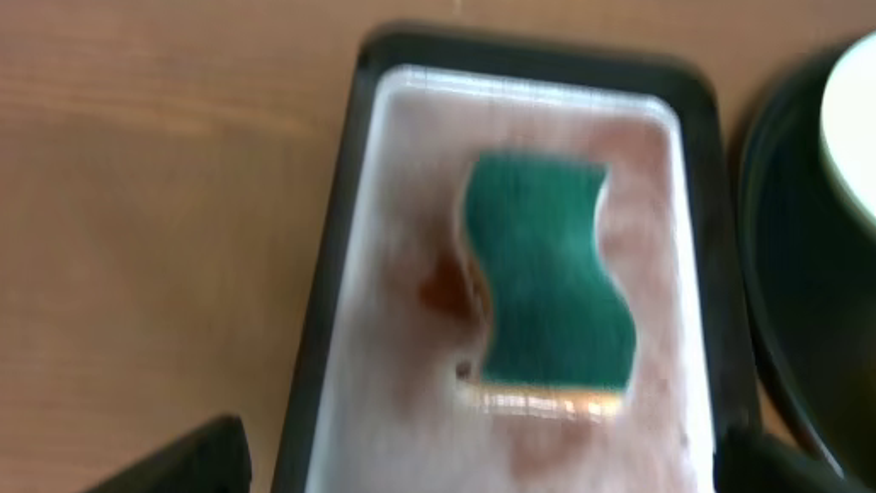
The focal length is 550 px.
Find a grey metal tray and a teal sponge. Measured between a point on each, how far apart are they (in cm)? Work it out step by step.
Grey metal tray: pixel (523, 106), depth ≈ 31.5 cm
Teal sponge: pixel (545, 271), depth ≈ 24.8 cm
Difference in the image plane ≈ 9.2 cm
Depth difference = 31.5 − 24.8 = 6.7 cm
Total distance = √(difference in the image plane² + depth difference²) = √(9.2² + 6.7²) = 11.4 cm
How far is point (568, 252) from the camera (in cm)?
25.4
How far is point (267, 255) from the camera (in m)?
0.267
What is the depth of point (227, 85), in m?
0.305
